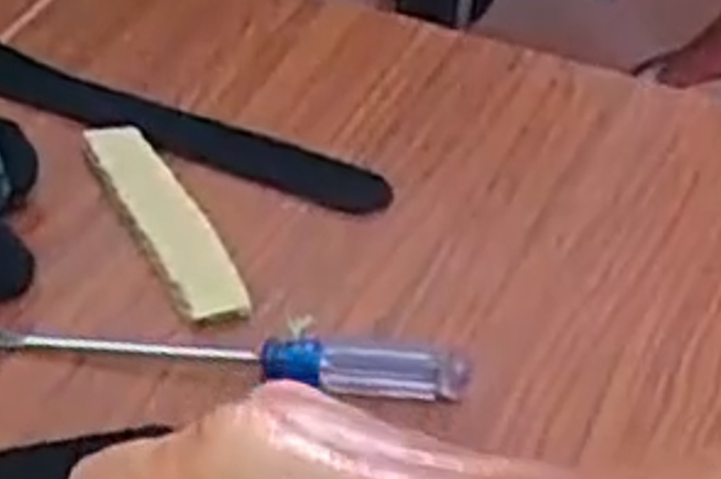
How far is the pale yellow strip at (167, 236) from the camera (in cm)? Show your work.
Edges: (111, 128), (227, 319)
Real size ≈ 6.4 cm
Apparent size = √((227 - 111)² + (319 - 128)²) = 223 px
Focal length ≈ 1430 px
Depth = focal length · real size / apparent size = 1430 · 6.4 / 223 = 41.0 cm
